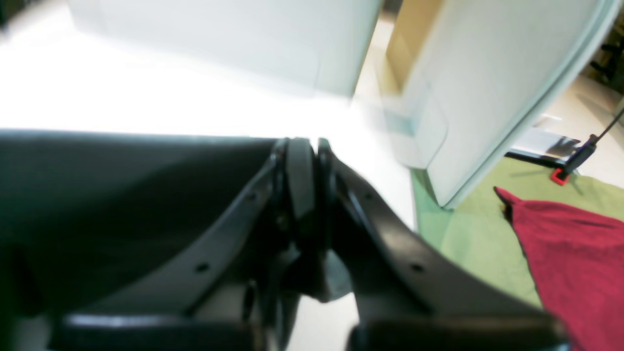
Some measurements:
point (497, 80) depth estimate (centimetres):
41
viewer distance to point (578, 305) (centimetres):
40
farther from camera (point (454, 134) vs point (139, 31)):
point (139, 31)
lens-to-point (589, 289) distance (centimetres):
43
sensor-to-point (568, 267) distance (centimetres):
45
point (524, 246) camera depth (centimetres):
47
